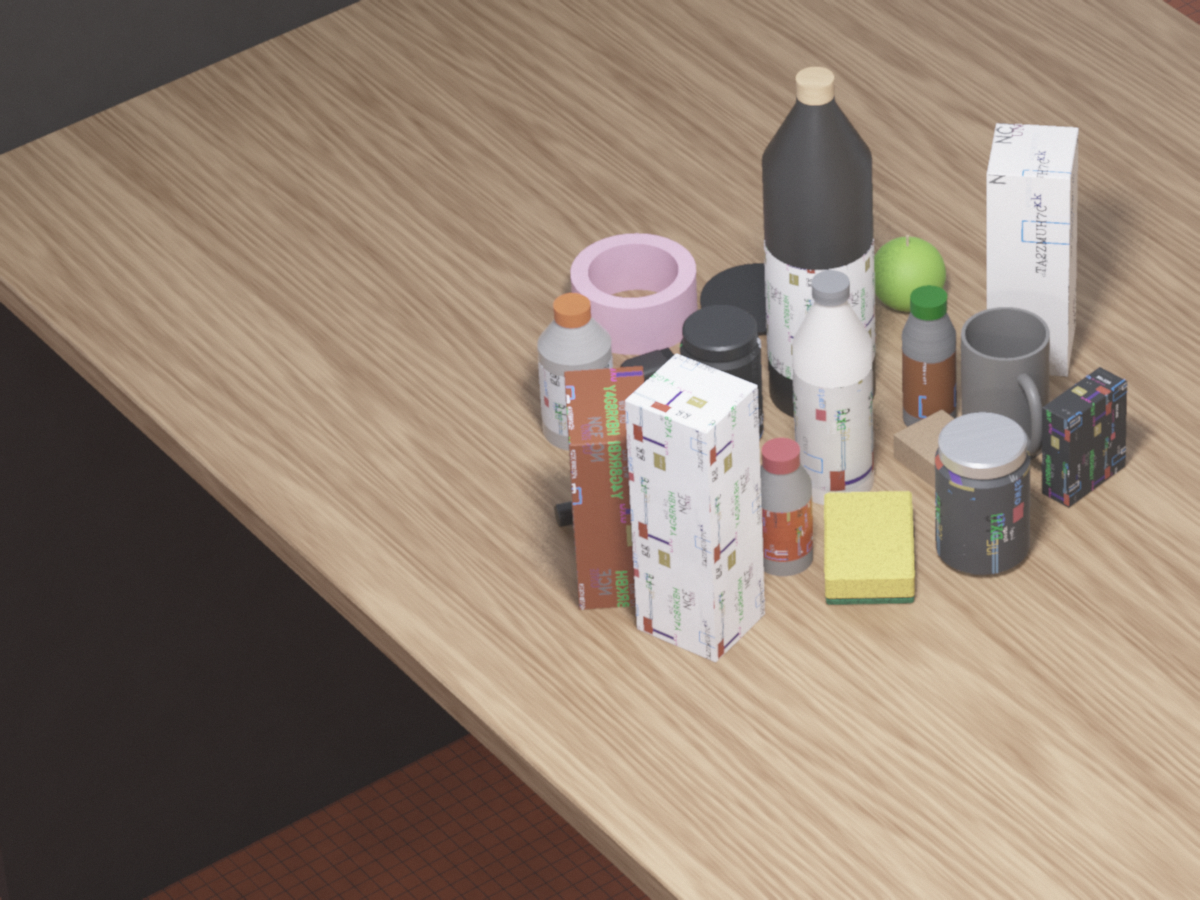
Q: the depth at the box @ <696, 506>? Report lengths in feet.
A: I'd estimate 13.0 feet.
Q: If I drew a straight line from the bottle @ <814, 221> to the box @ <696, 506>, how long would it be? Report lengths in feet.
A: 1.0 feet or so.
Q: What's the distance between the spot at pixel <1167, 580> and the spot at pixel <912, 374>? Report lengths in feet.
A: Around 0.9 feet, point to point.
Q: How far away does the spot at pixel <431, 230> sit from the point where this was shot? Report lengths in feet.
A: Roughly 14.8 feet.
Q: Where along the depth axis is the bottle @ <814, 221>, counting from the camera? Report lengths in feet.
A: 13.7 feet from the camera.
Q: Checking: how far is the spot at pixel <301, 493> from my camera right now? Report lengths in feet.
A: Somewhere near 13.9 feet.
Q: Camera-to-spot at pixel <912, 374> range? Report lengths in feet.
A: That's 13.9 feet.
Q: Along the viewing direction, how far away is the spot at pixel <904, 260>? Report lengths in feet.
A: It's 14.3 feet away.
